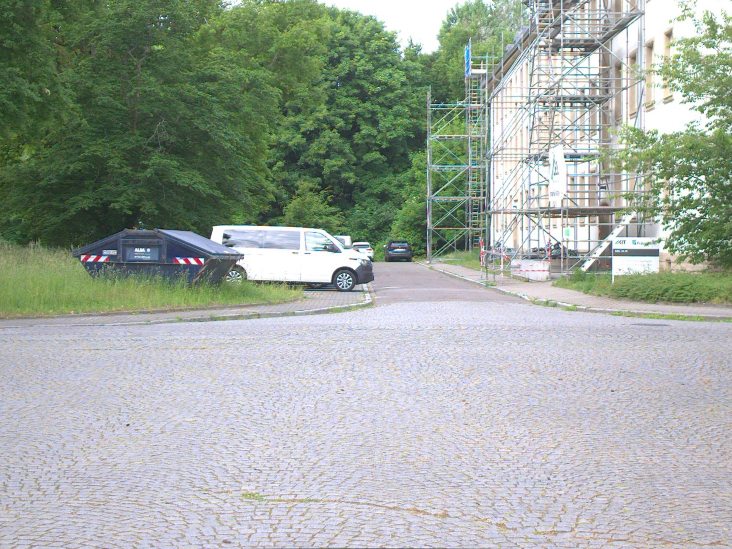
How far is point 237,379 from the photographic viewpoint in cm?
1663

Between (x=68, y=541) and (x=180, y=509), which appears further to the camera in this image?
(x=180, y=509)

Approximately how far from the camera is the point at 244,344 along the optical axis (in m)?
21.9

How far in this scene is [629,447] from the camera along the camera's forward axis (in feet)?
38.1

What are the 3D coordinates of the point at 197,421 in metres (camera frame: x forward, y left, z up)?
(12.98, 1.40, -1.21)

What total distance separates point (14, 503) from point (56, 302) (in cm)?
2296

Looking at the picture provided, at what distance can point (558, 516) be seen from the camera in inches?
335

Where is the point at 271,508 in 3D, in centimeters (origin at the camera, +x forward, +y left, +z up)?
(889, 54, -132)

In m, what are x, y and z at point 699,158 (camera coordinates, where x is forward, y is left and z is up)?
(38.09, -8.10, 2.80)

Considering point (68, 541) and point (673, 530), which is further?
point (673, 530)

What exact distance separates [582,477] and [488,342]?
12423mm

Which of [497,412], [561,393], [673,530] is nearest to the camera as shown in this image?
[673,530]

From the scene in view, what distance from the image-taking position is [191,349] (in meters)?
20.7

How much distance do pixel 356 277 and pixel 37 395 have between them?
33.3 m

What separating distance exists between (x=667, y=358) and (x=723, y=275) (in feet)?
54.5

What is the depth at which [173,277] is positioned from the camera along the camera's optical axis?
34.3m

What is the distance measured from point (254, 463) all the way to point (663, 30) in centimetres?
4180

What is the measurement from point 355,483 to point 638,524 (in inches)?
76.0

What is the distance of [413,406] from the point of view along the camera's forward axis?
14.2m

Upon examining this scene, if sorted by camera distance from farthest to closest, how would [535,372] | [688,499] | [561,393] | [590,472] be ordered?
[535,372] → [561,393] → [590,472] → [688,499]

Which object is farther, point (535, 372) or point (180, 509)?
point (535, 372)

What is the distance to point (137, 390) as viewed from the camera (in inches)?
616

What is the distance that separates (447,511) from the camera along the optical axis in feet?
28.5
